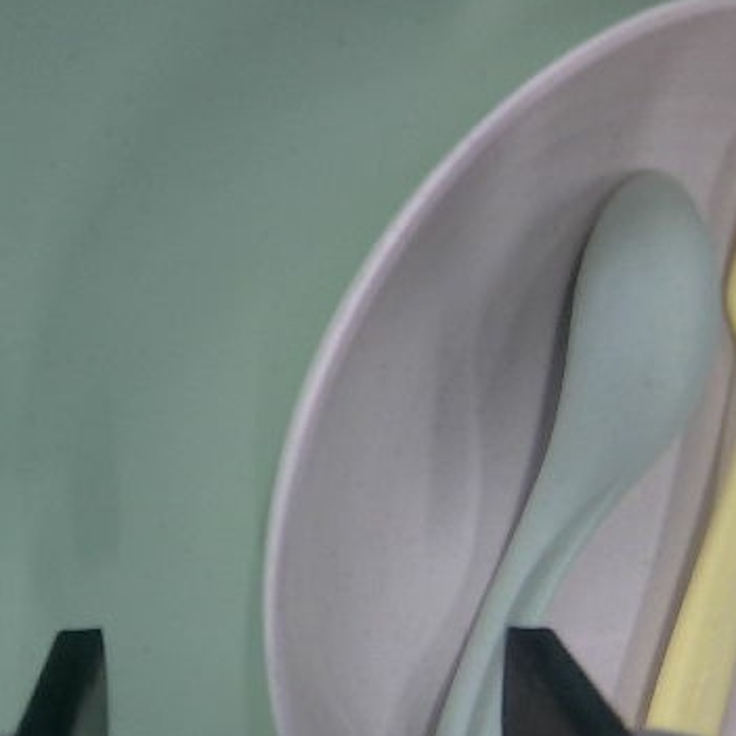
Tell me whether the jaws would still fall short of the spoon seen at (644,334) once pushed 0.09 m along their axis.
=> no
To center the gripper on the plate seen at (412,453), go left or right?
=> My answer: right.
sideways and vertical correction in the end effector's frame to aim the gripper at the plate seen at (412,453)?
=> The in-plane displacement from the gripper axis to the plate seen at (412,453) amounts to 0.9 in to the right and 1.2 in up.
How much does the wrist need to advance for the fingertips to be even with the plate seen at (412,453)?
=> That'd be 1.4 in.
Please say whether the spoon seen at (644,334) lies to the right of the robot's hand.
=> yes
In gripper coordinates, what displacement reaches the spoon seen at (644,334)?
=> Move the gripper 2.6 in to the right, 2.0 in up and 1.7 in forward.
